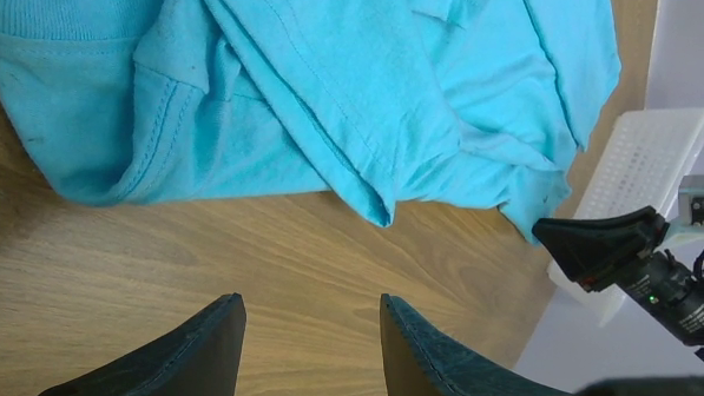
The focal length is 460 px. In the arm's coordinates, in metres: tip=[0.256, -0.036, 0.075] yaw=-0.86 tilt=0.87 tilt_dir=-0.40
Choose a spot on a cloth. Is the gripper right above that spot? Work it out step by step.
Cloth: at (386, 84)
Going straight down, the gripper lands at: (193, 232)
Offset right in the picture: about 0.104 m
Offset up in the picture: about 0.045 m
Picture right, in the arm's axes = (cos(yaw), sin(yaw)) = (cos(-0.86), sin(-0.86)) = (0.652, -0.758)
Picture up, in the arm's axes = (-sin(yaw), cos(yaw)) = (0.758, 0.652)
Move = offset right * picture right + offset up * picture up = 0.104 * (0.652, -0.758) + 0.045 * (0.758, 0.652) = (0.102, -0.049) m
Target = tip + move = (0.256, -0.036) + (0.102, -0.049) = (0.358, -0.085) m
Length of the move = sqrt(0.102^2 + (-0.049)^2) = 0.113 m
Lined up (within 0.02 m)? 0.113 >= 0.02, so no
